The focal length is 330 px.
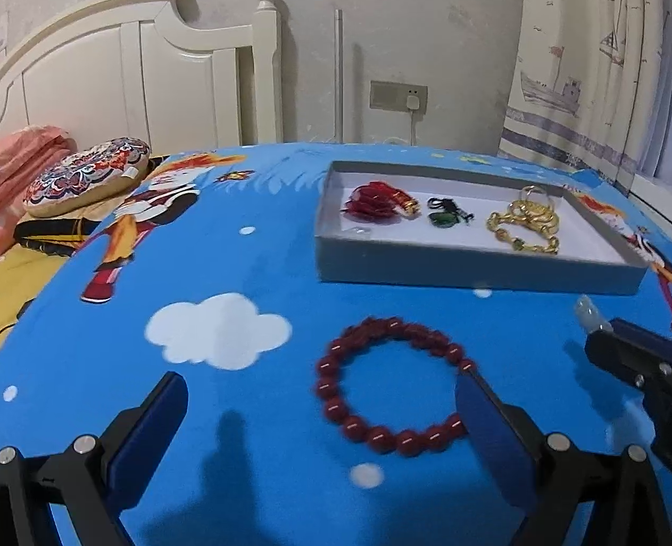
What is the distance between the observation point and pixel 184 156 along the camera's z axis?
0.462 metres

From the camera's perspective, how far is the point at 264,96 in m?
0.824

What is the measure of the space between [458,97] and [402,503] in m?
1.063

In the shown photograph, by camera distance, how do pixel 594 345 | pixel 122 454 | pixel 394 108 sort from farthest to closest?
pixel 394 108 → pixel 594 345 → pixel 122 454

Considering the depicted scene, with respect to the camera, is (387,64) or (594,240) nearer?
(594,240)

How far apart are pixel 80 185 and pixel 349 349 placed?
2.336 ft

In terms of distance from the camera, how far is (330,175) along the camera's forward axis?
309mm

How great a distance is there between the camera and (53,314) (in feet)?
0.577

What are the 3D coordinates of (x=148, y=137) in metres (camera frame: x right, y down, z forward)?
(-0.611, -0.454, 0.885)

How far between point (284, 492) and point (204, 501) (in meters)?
0.033

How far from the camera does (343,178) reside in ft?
1.108

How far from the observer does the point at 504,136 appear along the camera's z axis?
0.725m

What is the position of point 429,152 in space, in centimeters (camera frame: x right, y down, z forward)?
(15.2, -19.3, 49.0)

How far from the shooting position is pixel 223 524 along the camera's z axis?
9.1 cm

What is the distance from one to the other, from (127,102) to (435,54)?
0.982 m

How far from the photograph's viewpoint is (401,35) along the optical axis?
76.7cm

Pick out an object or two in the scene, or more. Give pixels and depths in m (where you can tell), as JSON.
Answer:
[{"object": "curtain", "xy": [588, 38]}, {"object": "white headboard", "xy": [136, 72], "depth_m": 0.751}, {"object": "patterned cushion", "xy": [88, 175], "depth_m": 0.544}, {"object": "dark red bead bracelet", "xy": [389, 385]}, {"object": "blue cloth", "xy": [243, 263], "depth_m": 0.231}]

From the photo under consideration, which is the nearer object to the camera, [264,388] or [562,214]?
[264,388]
